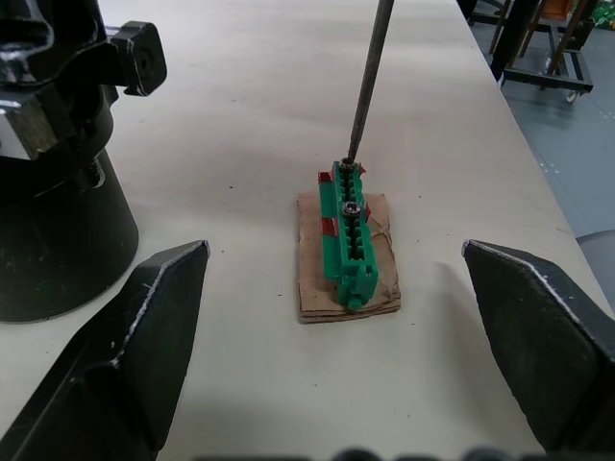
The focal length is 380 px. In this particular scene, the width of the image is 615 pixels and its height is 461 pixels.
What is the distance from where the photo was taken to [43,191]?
75 millimetres

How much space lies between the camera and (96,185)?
0.089m

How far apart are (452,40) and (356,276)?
0.745 ft

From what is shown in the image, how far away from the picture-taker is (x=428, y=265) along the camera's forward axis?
0.112 meters

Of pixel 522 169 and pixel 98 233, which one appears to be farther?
pixel 522 169

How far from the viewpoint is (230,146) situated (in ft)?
0.508

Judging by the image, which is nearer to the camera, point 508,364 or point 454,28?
point 508,364

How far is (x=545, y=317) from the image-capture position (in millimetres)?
68

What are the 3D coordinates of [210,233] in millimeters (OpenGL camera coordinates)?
(-30, -2, -119)

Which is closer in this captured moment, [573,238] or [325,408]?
[325,408]

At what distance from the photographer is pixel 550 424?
6.7cm

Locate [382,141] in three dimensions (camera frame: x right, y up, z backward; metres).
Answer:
(0.032, 0.036, -0.160)

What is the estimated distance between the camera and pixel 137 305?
64 mm

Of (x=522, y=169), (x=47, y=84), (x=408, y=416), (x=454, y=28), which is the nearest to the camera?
(x=47, y=84)

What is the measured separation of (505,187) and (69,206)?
139mm

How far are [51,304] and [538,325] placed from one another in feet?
0.360

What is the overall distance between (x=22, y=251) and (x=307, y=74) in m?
0.164

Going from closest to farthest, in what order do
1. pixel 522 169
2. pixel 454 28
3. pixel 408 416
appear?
pixel 408 416, pixel 522 169, pixel 454 28

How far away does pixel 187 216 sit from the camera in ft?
0.408

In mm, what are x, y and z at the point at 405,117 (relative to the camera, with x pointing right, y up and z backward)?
(45, 50, -176)

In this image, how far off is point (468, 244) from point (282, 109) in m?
0.112

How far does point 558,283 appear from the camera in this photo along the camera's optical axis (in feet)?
0.227

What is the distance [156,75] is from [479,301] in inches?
3.64
